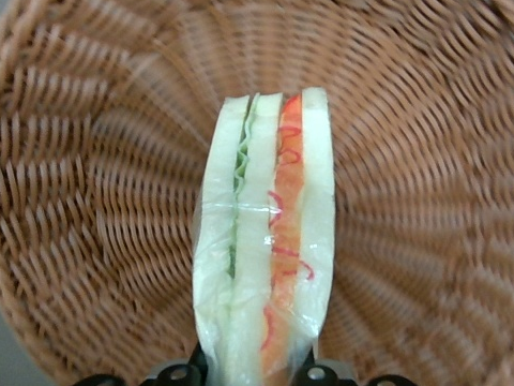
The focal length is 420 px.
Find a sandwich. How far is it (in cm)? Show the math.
Pixel: (265, 268)
Edges: (193, 273), (332, 273)
Size in the image = 332 − 193 = 139 px
Physical size ≈ 4.6 cm
Depth = focal length × physical size ÷ size in the image = 420 × 4.6 ÷ 139 = 13.9 cm
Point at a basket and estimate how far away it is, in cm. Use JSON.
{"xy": [459, 182], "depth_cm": 22.6}
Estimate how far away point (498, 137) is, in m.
0.205
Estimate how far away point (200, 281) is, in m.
0.136
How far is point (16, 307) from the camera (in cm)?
20.8
